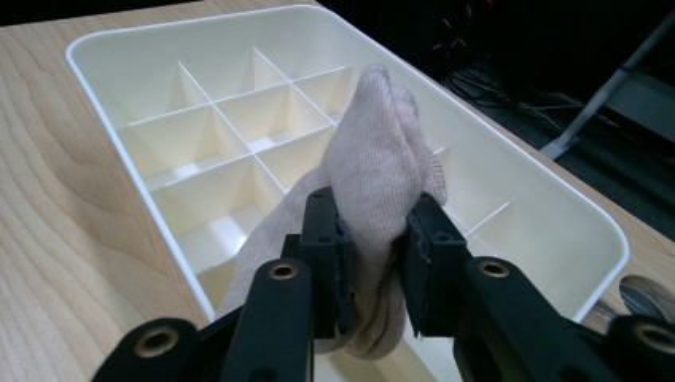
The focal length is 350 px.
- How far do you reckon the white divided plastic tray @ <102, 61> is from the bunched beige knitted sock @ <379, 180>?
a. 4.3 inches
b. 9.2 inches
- b
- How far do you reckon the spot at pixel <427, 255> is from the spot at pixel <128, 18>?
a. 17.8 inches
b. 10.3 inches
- a
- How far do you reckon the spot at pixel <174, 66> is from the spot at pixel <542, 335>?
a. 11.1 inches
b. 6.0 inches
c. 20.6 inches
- a
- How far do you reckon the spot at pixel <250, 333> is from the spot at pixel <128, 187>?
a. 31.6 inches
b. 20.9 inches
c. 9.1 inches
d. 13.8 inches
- c
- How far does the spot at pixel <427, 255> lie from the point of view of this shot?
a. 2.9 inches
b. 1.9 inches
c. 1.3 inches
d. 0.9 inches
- a
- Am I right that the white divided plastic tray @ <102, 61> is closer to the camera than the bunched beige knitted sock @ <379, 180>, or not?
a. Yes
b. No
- b
